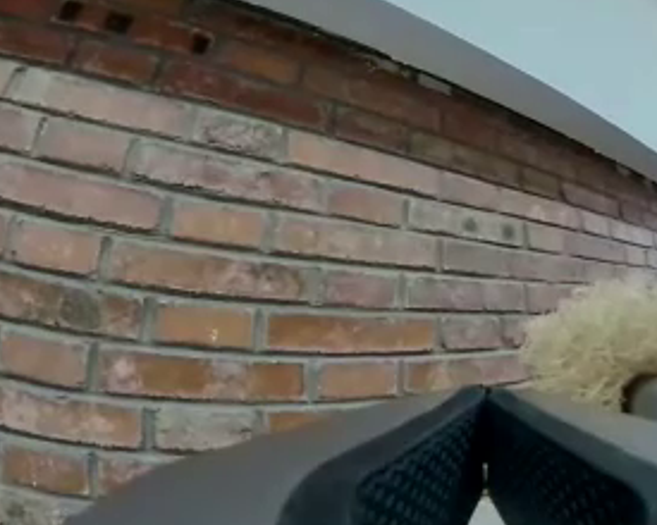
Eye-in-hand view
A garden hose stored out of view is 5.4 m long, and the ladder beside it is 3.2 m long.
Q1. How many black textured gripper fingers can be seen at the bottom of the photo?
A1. There are two black textured gripper fingers.

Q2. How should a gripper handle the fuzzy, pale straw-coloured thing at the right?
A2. Grip it gently so that its fine fibres aren't crushed or pulled out.

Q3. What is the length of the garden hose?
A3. The garden hose is 5.4 m long.

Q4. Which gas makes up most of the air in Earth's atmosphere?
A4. Nitrogen makes up most of the air in Earth's atmosphere.

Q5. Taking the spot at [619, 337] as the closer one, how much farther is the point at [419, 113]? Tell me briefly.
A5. Close to 48.1 cm.

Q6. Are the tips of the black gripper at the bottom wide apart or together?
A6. Together at the tips

